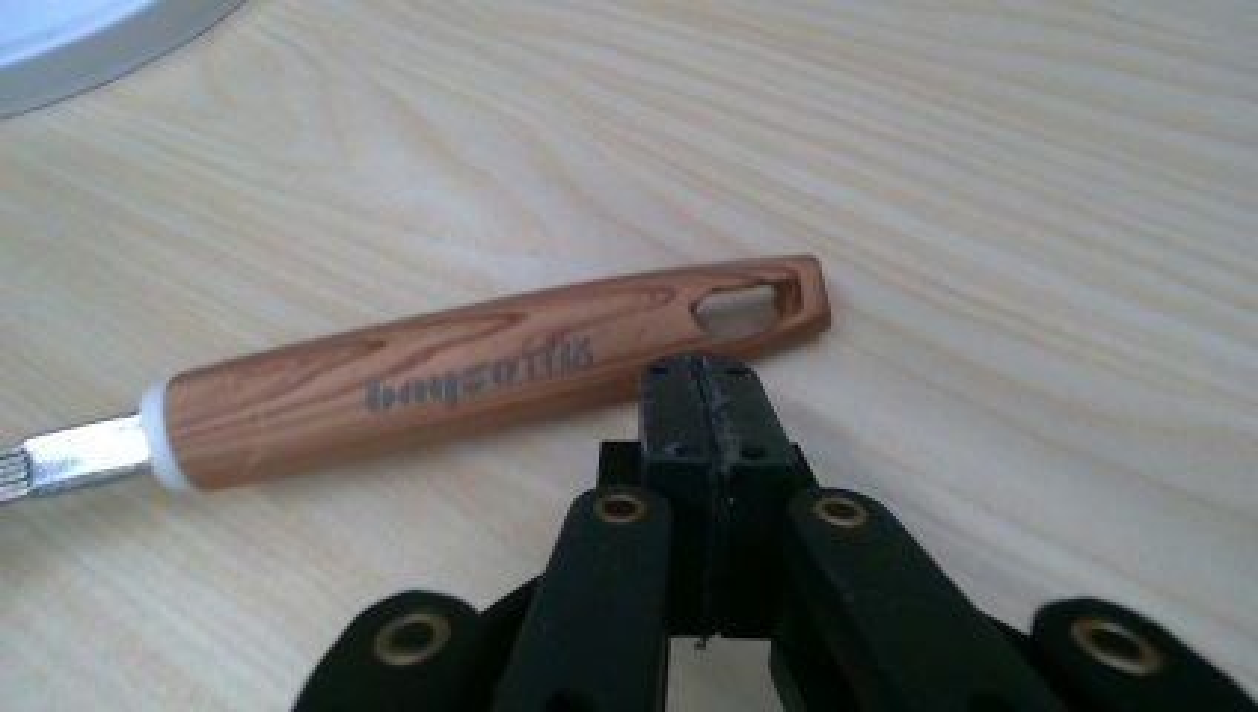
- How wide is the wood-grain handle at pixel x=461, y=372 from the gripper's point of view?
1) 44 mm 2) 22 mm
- 2
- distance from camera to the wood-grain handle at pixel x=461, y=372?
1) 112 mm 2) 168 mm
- 1
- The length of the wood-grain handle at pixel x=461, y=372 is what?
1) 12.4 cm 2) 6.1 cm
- 1
